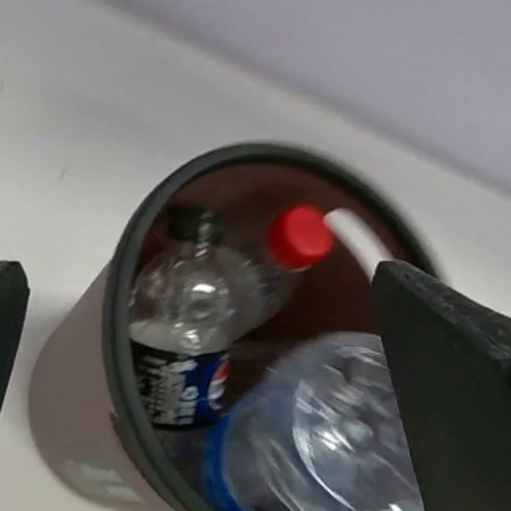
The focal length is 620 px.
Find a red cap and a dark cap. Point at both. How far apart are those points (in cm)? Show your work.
Red cap: pixel (299, 238), depth ≈ 32.3 cm
Dark cap: pixel (190, 222), depth ≈ 32.0 cm
Gap across the image ≈ 5.7 cm
Depth gap = 32.3 - 32.0 = 0.3 cm
Distance = √(gap across the image² + depth gap²) = √(5.7² + 0.3²) = 5.7 cm
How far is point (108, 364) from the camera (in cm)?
24.0
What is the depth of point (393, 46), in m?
0.62
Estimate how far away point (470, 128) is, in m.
0.71
